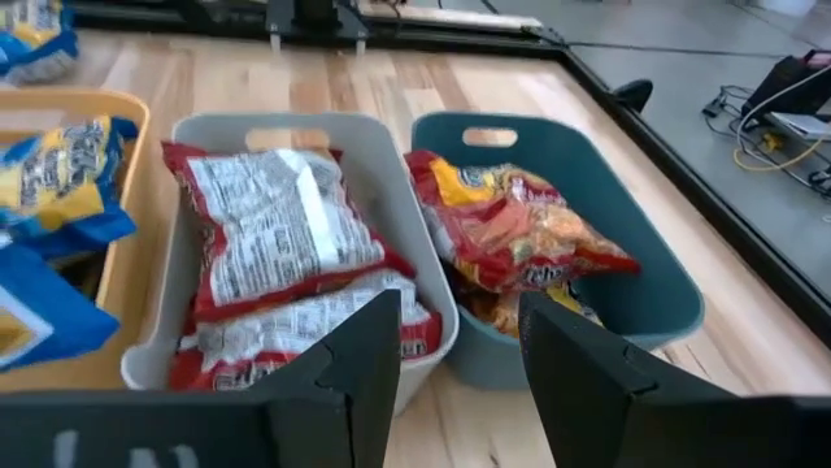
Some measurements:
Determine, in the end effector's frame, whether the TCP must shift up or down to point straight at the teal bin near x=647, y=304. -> down
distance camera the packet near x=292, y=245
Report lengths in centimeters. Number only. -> 22.0
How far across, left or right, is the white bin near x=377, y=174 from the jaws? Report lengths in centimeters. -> left by 4.6
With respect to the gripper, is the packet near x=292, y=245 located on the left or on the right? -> left
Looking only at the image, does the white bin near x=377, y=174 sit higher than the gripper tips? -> Yes
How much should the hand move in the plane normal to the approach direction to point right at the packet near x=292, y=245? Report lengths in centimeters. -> left by 7.8 and down by 2.5
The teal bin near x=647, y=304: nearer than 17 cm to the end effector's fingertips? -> No
